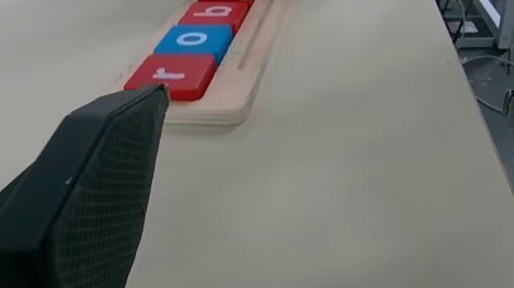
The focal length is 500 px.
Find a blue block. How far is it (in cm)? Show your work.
Pixel: (183, 38)
Edges: (158, 44), (229, 44)
Apparent size = 229 - 158 = 71 px
Real size ≈ 3.2 cm
Depth = focal length * real size / apparent size = 500 * 3.2 / 71 = 22.5 cm
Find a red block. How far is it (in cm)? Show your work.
Pixel: (187, 75)
Edges: (130, 78), (211, 78)
Apparent size = 211 - 130 = 81 px
Real size ≈ 3.2 cm
Depth = focal length * real size / apparent size = 500 * 3.2 / 81 = 19.8 cm
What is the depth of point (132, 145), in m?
0.08
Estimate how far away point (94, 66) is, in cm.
23.1
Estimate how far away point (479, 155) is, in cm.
16.2
